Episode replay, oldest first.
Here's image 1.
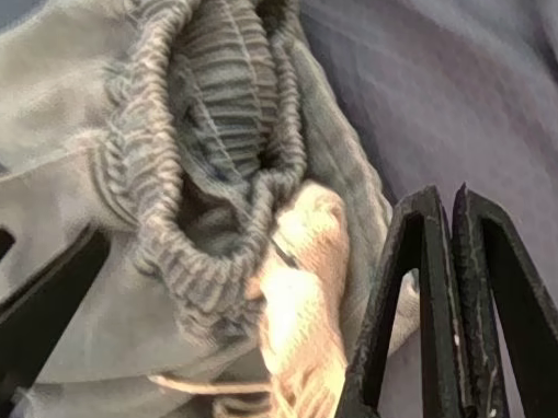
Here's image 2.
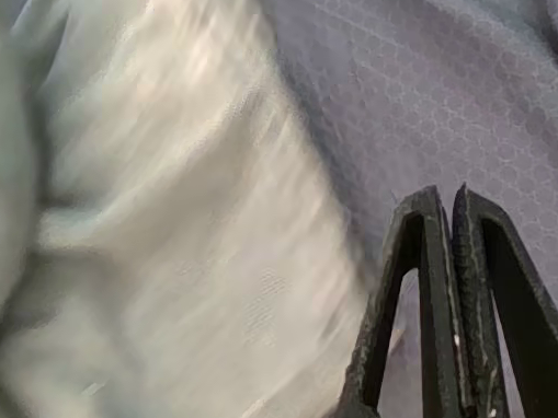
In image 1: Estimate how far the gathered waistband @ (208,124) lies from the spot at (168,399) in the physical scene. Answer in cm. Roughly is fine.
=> 14
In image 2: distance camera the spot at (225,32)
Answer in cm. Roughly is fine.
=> 33
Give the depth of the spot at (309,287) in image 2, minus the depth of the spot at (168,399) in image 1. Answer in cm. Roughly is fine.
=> -6
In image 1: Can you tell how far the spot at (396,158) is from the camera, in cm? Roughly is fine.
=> 36
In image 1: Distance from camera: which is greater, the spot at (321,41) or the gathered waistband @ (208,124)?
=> spot at (321,41)
